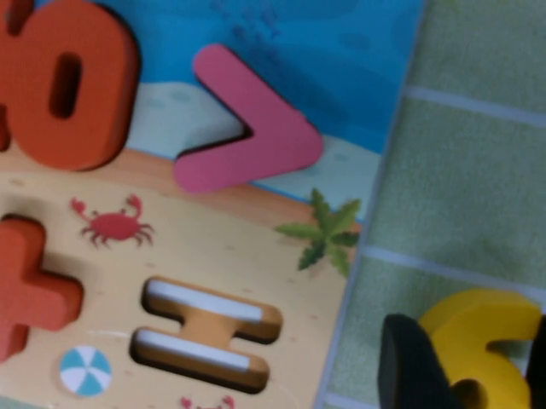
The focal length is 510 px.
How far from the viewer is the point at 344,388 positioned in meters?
0.152

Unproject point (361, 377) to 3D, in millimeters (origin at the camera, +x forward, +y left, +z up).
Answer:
(152, -28, -49)

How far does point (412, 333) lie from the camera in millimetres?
102

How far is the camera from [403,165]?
14.2cm

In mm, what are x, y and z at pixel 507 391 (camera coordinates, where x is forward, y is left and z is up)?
(119, -55, -42)

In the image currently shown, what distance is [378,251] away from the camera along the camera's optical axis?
14.6 centimetres

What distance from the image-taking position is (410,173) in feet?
0.468

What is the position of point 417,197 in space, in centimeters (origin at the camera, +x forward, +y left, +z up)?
(14.4, -4.2, 0.4)

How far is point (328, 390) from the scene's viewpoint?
15.3cm

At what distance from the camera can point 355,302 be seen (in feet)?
0.489

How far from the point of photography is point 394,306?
0.148 metres

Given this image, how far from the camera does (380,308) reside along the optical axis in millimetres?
148
